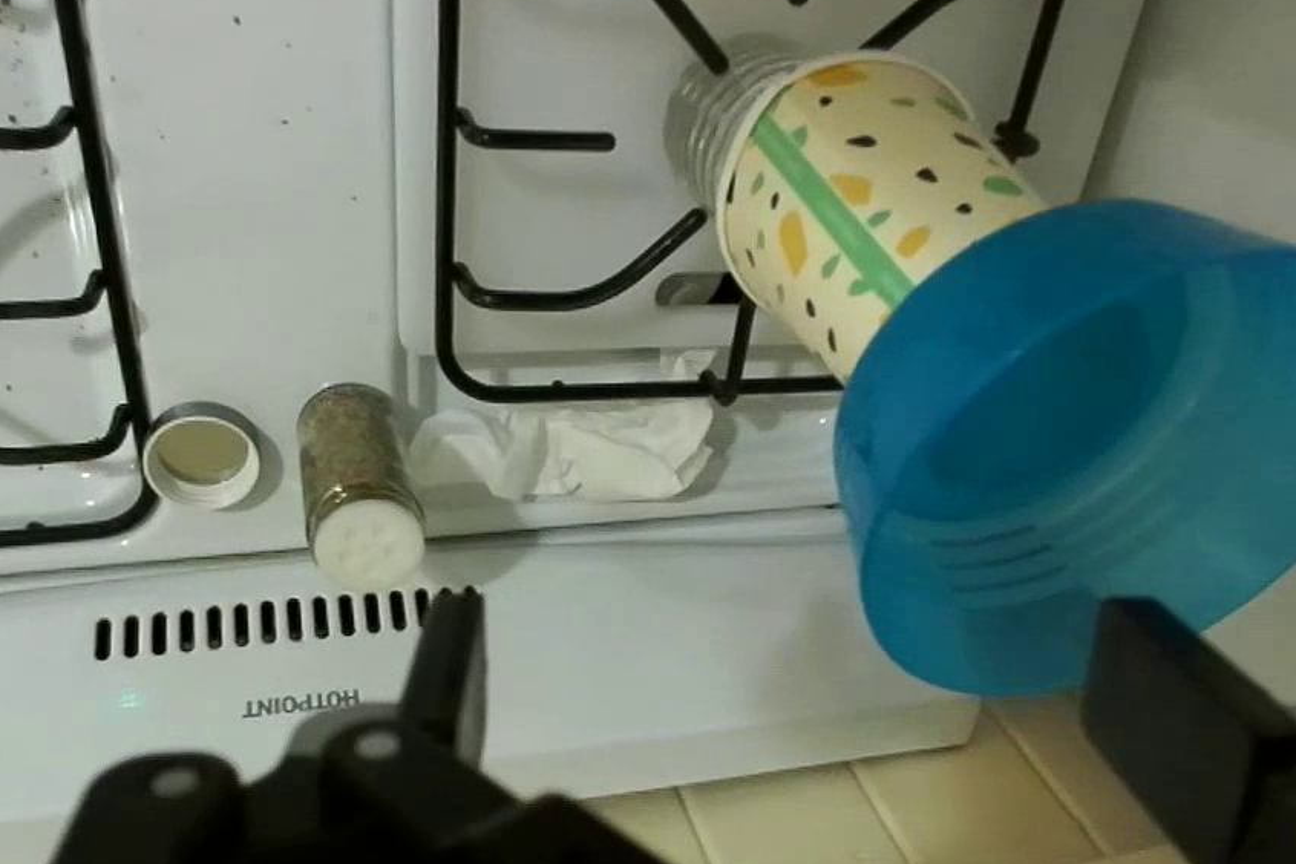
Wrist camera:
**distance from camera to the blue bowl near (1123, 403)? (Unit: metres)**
0.287

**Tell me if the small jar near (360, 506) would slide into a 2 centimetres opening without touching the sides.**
no

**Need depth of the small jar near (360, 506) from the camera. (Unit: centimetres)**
39.3

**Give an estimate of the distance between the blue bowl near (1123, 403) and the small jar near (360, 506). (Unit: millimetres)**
241

